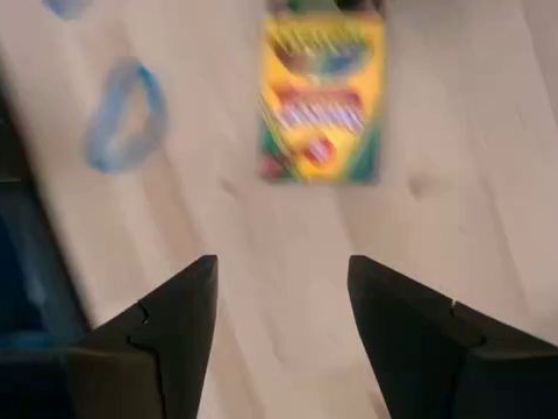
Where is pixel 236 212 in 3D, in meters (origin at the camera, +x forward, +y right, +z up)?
(0.254, -0.029, -0.002)

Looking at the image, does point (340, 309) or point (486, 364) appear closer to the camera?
point (486, 364)

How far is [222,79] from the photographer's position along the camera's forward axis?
246mm

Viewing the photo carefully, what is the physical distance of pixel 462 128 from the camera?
0.246m

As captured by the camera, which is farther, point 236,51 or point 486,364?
point 236,51

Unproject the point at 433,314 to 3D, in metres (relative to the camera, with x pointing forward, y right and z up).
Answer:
(0.072, 0.028, -0.019)

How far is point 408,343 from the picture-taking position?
0.252 feet

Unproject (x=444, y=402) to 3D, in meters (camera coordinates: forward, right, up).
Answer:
(0.067, 0.028, -0.033)

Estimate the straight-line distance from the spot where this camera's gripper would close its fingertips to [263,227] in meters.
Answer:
0.145

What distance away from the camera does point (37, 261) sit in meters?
0.256

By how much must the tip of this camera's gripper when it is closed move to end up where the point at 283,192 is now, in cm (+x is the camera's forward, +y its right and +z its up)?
(14.2, 0.0, 2.9)

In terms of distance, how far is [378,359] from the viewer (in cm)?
9.0

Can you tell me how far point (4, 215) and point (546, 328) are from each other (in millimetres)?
374

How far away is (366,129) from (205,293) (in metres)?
0.180

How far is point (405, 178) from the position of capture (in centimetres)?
24.9

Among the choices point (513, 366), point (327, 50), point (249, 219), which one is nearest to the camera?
point (513, 366)

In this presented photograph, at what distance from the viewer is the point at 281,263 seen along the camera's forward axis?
25.6 centimetres

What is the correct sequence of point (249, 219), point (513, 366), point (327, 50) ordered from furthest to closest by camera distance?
1. point (249, 219)
2. point (327, 50)
3. point (513, 366)

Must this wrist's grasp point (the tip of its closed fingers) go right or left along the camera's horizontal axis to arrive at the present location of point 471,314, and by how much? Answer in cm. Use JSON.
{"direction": "right", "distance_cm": 3.3}

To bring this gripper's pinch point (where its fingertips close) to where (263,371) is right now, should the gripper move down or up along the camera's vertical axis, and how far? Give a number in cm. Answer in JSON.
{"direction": "down", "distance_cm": 9.5}

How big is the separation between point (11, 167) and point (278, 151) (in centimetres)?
17.3

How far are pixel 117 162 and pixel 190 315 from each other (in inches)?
8.22

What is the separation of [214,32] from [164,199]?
11.6 cm

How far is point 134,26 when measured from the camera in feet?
0.801

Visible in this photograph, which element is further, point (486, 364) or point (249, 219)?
point (249, 219)

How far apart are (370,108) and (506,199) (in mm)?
105

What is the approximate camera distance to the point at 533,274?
0.253 meters
